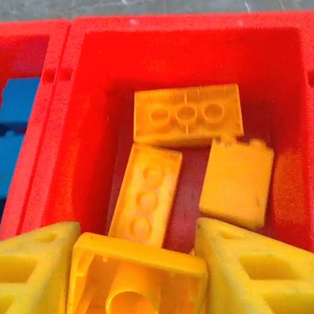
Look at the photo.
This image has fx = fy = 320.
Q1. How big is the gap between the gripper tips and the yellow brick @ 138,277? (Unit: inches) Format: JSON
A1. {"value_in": 0.7}

